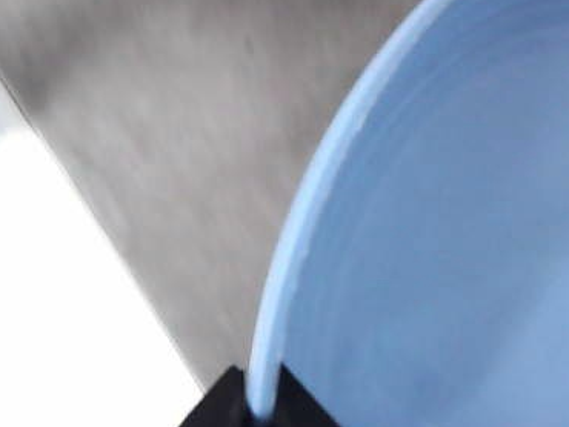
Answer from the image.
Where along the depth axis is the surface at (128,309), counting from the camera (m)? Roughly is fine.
The distance from the camera to the surface at (128,309) is 0.43 m.
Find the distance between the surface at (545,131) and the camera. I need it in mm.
The surface at (545,131) lies at roughly 173 mm from the camera.
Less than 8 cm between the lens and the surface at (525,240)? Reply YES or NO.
NO
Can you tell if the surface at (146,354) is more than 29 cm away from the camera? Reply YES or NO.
YES
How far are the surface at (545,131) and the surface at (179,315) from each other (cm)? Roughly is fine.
A straight line from the surface at (545,131) to the surface at (179,315) would be 29 cm long.
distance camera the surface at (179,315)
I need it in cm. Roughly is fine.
Along the camera's viewing axis, the surface at (179,315) is 42 cm out.
